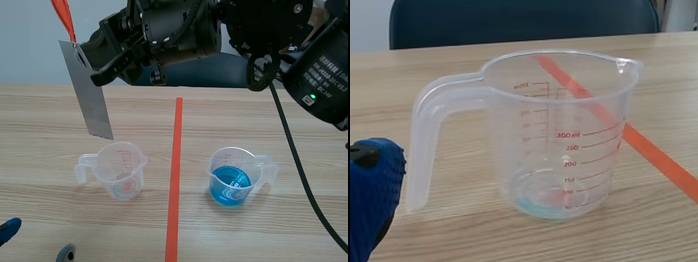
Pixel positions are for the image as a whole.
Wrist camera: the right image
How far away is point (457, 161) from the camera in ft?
1.12

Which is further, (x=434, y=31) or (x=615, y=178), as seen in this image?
(x=434, y=31)

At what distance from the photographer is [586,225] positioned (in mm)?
272

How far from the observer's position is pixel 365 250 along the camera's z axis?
0.10m

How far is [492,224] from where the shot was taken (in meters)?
0.27

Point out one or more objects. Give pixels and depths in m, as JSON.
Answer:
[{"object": "blue chair", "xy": [522, 7], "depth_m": 0.711}]

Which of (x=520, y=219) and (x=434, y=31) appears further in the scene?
(x=434, y=31)

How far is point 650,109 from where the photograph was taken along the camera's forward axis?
445 mm

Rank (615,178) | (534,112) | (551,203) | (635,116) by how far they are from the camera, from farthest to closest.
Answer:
(635,116)
(615,178)
(551,203)
(534,112)

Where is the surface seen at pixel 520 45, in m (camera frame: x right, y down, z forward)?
(-0.005, -0.123, 0.648)

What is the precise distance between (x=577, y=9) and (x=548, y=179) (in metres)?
0.53

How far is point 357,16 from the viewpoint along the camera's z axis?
4.870 feet

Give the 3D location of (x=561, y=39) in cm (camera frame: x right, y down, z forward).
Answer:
(5.7, -13.7, 67.9)

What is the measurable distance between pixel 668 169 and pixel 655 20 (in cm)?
48.6

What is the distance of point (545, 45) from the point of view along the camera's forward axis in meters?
0.65

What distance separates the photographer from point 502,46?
25.19 inches

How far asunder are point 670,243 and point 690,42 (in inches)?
19.76

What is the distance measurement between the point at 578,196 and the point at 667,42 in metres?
0.49
